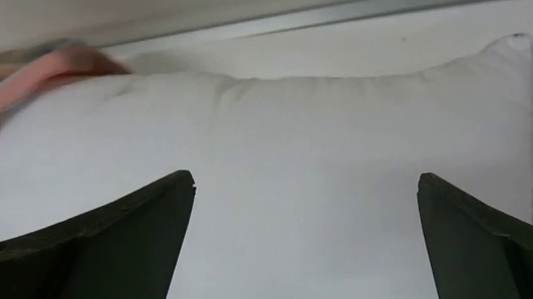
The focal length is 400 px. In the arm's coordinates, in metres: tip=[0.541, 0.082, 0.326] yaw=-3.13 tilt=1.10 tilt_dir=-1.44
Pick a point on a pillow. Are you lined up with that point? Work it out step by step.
Pillow: at (302, 276)
Spot straight below the gripper: (379, 205)
Error right in the picture ≈ -0.046 m
Error up in the picture ≈ -0.056 m
Picture right, in the arm's axes = (cos(yaw), sin(yaw)) = (cos(-3.13), sin(-3.13)) = (-1.000, -0.012)
Picture up, in the arm's axes = (-sin(yaw), cos(yaw)) = (0.012, -1.000)
Move = error right × picture right + error up × picture up = -0.046 × (-1.000, -0.012) + (-0.056) × (0.012, -1.000) = (0.045, 0.057) m
Target = tip + move = (0.541, 0.082) + (0.045, 0.057) = (0.586, 0.139) m
Distance to move = √(0.045² + 0.057²) = 0.073 m
Lined up (within 0.02 m)? 0.073 ≥ 0.02, so no
